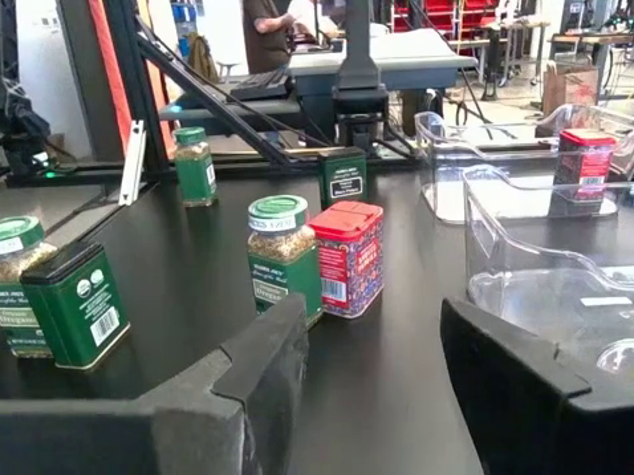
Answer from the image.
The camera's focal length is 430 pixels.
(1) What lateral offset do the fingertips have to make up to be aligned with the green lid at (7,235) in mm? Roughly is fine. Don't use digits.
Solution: left two hundred fifty-one millimetres
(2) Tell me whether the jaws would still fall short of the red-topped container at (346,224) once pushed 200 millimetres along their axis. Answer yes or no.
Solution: yes
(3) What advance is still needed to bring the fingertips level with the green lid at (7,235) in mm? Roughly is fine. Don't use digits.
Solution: one hundred ninety-six millimetres
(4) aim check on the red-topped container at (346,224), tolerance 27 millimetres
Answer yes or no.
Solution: no
